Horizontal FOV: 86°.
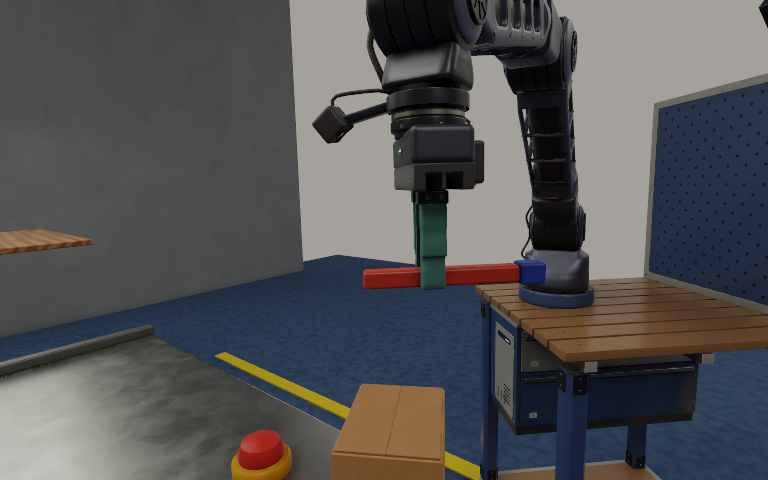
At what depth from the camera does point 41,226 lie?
11.687 feet

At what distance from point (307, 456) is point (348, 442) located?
0.16 meters

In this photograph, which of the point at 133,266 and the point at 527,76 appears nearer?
the point at 527,76

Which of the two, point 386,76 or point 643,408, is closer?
point 386,76

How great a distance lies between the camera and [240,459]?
0.47 meters

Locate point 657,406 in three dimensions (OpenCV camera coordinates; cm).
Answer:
(79.4, 48.4, 119.4)

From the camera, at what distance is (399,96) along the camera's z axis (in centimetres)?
32.4

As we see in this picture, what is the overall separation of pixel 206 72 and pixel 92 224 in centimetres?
201.9

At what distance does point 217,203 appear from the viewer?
4.79m

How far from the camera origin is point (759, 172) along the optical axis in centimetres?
101.3

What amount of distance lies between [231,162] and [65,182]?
1647 mm

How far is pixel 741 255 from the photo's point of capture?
106.7 centimetres

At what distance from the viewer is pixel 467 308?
152.81 inches

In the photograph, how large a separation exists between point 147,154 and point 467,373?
3.75m

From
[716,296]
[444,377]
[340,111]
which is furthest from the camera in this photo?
[444,377]

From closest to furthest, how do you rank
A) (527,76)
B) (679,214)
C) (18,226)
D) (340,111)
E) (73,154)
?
(340,111) → (527,76) → (679,214) → (18,226) → (73,154)

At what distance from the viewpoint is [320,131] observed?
353 millimetres

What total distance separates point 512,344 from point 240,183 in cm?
449.3

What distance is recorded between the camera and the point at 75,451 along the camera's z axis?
526 mm

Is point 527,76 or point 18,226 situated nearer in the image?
point 527,76

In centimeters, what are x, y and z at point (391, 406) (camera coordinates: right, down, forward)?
(0.8, 17.9, 44.1)

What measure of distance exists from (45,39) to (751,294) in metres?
4.90

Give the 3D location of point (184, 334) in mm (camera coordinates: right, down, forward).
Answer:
(-1638, 776, 3375)
